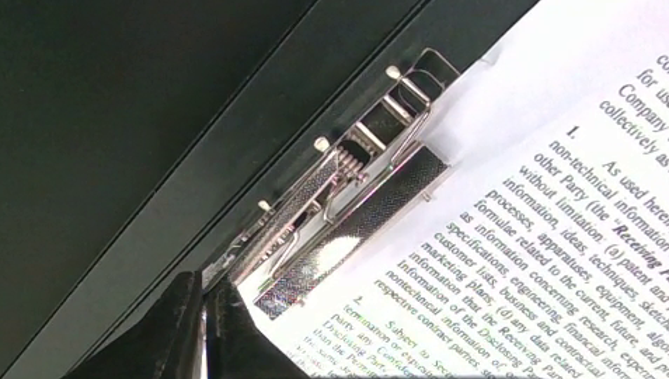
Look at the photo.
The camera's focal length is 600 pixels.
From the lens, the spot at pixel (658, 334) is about 17 cm away.
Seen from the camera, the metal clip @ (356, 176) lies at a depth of 16 cm.
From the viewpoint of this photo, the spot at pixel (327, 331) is 18 cm away.
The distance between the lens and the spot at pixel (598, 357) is 17 cm.
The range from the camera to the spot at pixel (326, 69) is 15 cm.
